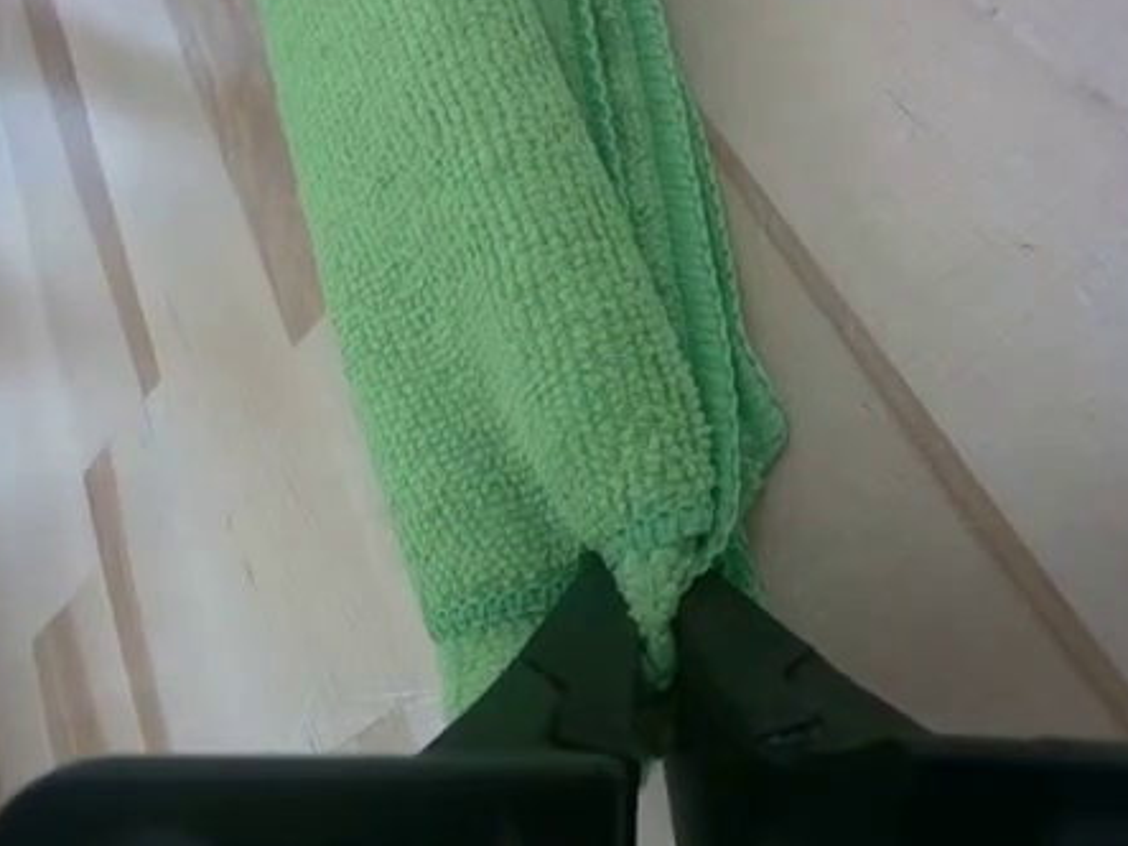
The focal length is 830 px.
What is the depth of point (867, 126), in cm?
10.3
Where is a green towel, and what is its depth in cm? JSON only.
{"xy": [571, 414], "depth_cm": 10.3}
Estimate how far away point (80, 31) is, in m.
0.23
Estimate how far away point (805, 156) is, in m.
0.11
